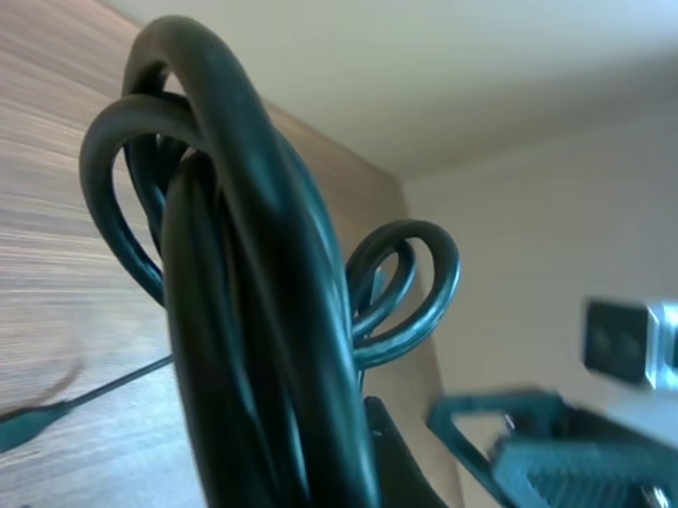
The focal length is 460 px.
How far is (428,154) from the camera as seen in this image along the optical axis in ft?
2.98

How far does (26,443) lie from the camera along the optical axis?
0.29 meters

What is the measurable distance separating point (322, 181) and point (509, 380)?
0.55m

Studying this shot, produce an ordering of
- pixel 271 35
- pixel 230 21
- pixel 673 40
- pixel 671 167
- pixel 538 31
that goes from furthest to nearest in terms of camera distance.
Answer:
pixel 671 167
pixel 673 40
pixel 538 31
pixel 271 35
pixel 230 21

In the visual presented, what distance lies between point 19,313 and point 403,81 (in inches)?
21.38

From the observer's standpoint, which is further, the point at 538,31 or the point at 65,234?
the point at 538,31

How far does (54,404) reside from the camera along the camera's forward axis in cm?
30.6

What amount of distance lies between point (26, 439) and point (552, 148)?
941 mm

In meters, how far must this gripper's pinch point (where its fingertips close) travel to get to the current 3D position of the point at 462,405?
0.15

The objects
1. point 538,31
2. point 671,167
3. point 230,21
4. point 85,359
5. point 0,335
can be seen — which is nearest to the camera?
point 0,335

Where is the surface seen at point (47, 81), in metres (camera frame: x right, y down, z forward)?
(-0.230, -0.136, 0.357)

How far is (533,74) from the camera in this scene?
2.244 feet

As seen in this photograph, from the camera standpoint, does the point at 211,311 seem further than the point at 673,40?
No

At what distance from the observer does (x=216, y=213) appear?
6.5cm

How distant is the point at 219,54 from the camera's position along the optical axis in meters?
0.07

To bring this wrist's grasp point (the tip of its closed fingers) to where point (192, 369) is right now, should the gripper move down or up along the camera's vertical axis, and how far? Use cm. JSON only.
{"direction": "up", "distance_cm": 1.9}

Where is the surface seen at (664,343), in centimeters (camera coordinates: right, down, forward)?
(15.3, 4.2, 21.3)

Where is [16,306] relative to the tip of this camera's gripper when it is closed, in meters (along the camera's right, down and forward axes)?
(-0.213, 0.001, 0.204)

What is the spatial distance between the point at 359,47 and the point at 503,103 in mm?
313

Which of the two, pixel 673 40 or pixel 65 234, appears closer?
pixel 65 234

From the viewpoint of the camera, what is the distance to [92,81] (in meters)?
0.39

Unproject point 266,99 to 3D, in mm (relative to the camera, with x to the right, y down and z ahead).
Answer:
(-101, -214, 632)

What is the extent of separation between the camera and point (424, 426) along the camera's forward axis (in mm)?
841

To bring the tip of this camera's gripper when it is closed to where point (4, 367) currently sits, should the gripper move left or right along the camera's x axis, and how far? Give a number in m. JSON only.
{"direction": "left", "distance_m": 0.210}

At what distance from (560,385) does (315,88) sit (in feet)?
2.29

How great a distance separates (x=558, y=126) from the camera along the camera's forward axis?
2.859 ft

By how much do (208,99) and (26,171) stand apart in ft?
1.11
